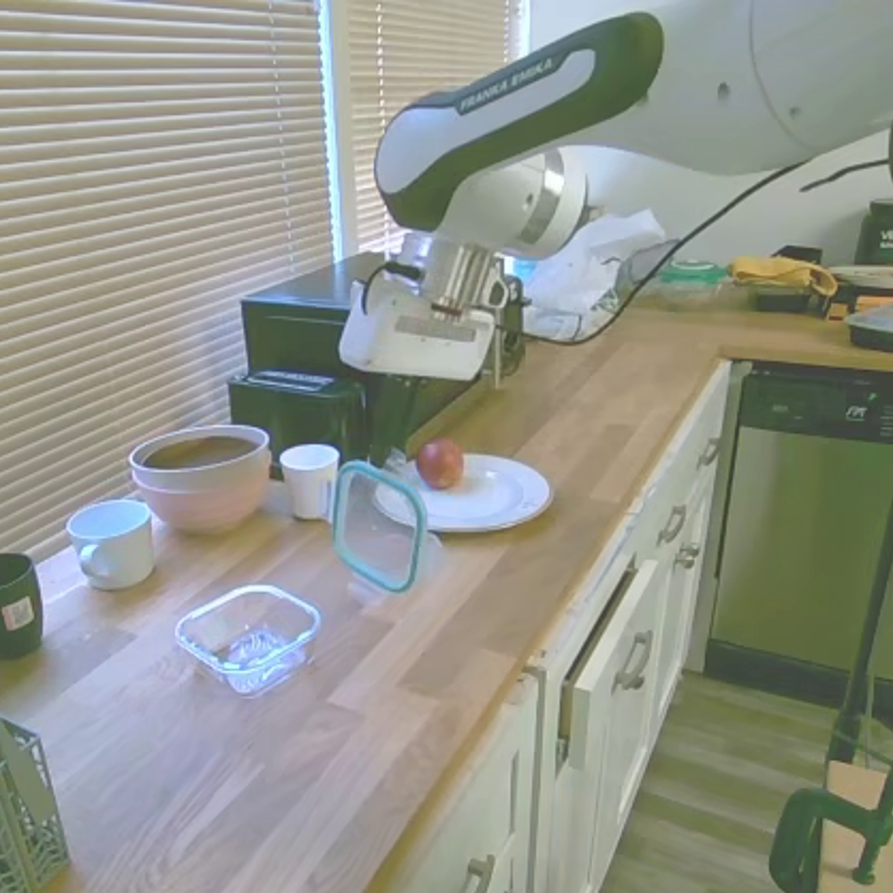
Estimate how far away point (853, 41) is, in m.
0.412
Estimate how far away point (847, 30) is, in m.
0.411
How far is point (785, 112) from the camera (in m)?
0.455
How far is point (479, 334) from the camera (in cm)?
86.5
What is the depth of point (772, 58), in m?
0.442
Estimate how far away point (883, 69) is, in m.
0.414
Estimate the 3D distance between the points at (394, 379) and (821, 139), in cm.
41.9
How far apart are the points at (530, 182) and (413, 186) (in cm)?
9.7
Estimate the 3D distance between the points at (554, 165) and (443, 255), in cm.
12.8
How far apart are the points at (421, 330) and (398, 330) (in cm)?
3.9
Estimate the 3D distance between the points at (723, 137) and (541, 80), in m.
0.120
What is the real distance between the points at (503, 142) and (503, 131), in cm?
0.7
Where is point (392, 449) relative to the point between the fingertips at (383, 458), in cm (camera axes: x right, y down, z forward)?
0.8, -0.8, -1.6
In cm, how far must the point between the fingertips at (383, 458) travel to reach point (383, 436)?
2.6
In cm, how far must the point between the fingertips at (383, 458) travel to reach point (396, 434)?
3.3
